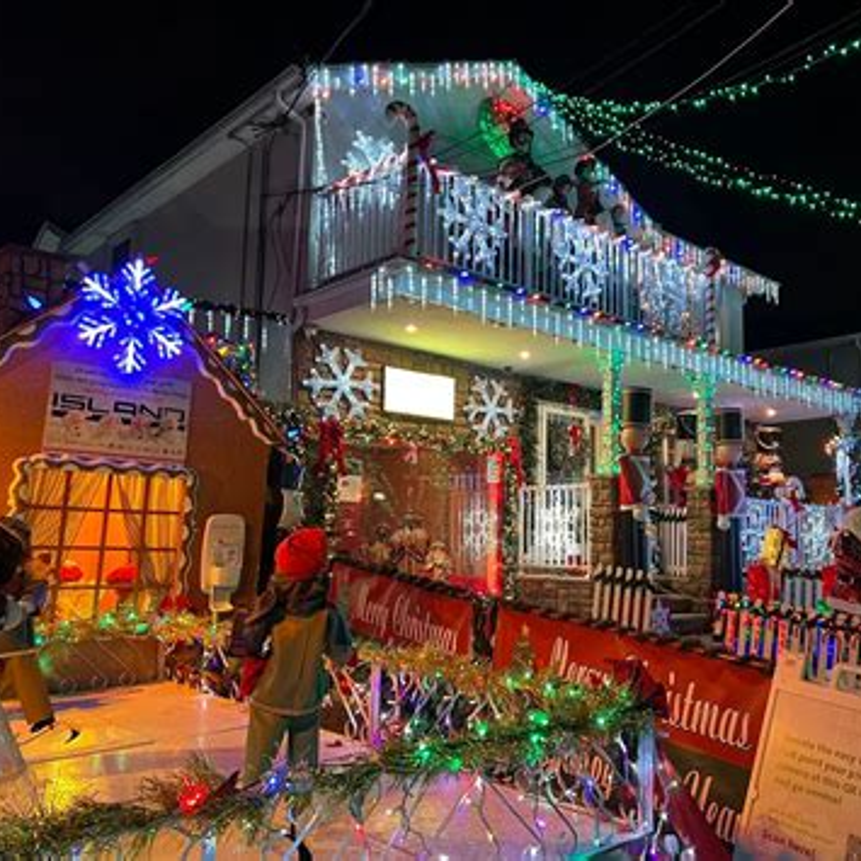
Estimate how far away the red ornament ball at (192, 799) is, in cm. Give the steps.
Endpoints: (189, 780), (189, 815)
Actual size ≈ 11.9 cm
Size in the image = 815 − 780 = 35 px
Focal length ≈ 820 px
Distance = focal length × actual size / size in the image = 820 × 11.9 / 35 = 278.8 cm
